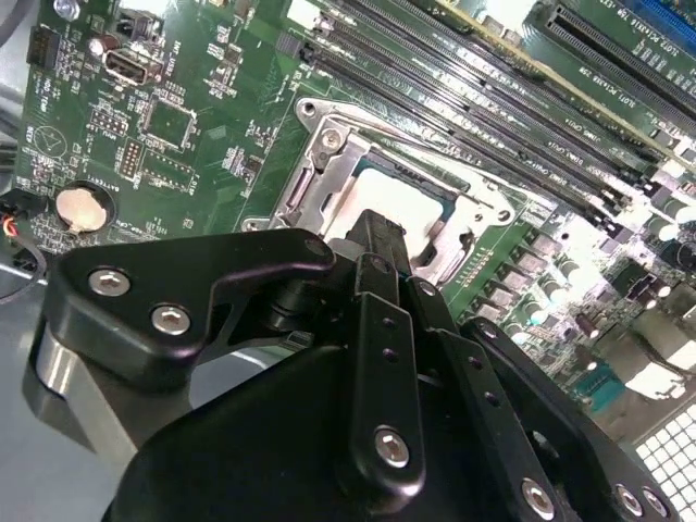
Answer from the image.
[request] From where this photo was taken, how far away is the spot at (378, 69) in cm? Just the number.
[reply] 15.7
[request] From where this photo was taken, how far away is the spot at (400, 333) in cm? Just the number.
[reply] 9.1
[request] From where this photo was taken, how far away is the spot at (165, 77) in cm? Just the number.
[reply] 15.9
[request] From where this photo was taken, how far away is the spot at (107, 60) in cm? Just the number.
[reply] 14.4
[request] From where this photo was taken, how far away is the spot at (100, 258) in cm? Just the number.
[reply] 7.3
